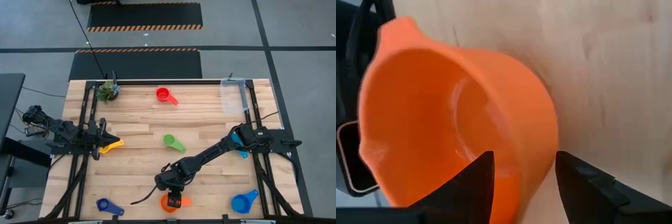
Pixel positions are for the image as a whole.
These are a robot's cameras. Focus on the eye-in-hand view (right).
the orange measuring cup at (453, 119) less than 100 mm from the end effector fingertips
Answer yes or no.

yes

